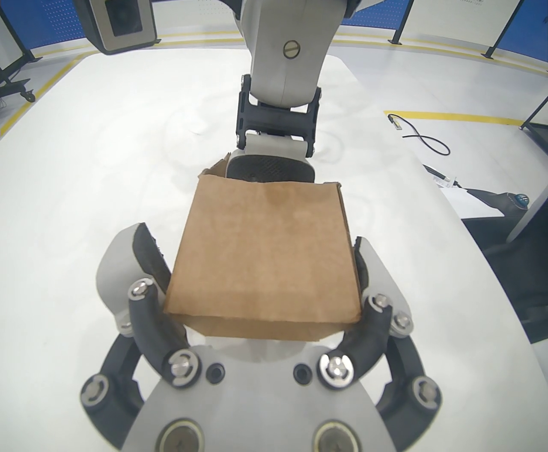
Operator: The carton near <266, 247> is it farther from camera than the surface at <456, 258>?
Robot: No.
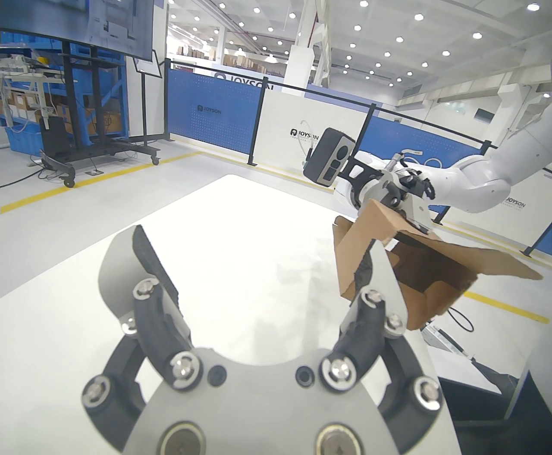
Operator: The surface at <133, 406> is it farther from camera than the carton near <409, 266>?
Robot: No.
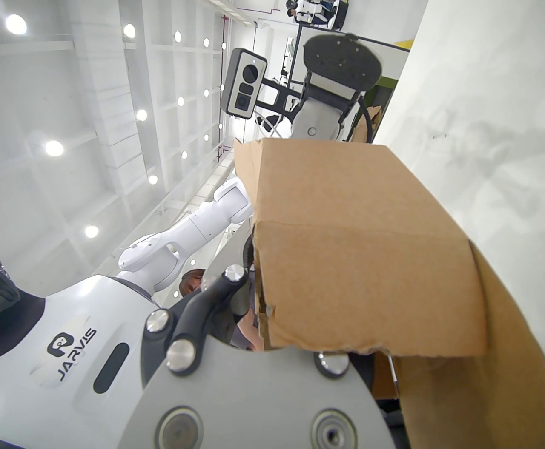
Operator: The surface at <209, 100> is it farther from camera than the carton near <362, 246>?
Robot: Yes.
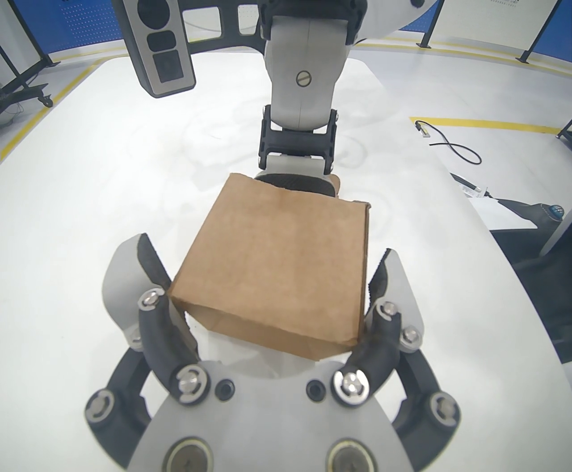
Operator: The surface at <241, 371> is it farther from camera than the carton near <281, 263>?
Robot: Yes.
